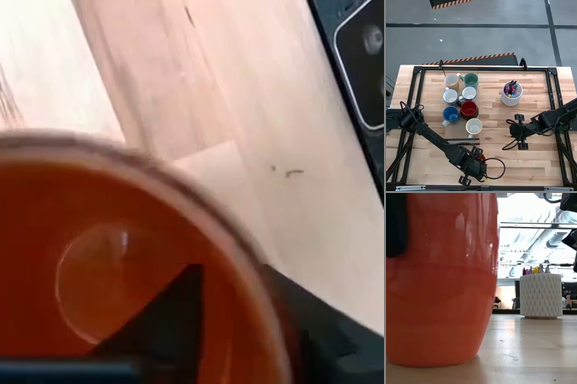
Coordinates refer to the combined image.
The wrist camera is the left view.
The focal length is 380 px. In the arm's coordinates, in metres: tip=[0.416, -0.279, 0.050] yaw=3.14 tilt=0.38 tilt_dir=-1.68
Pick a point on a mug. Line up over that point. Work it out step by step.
Mug: pixel (84, 248)
Going straight down, the gripper lands at: (217, 264)
Gap right in the image ≈ -0.054 m
Gap up in the image ≈ 0.008 m
Image right, in the arm's axes = (cos(yaw), sin(yaw)) = (cos(3.14), sin(3.14)) = (-1.000, 0.002)
Image up, in the arm's axes = (-sin(yaw), cos(yaw)) = (-0.002, -1.000)
Move = gap right × image right + gap up × image up = -0.054 × (-1.000, 0.002) + 0.008 × (-0.002, -1.000) = (0.054, -0.008) m
Target = tip + move = (0.416, -0.279) + (0.054, -0.008) = (0.470, -0.287) m
Distance to move = √(0.054² + (-0.008)²) = 0.055 m
Lined up before moving (within 0.02 m)? 0.055 ≥ 0.02, so no
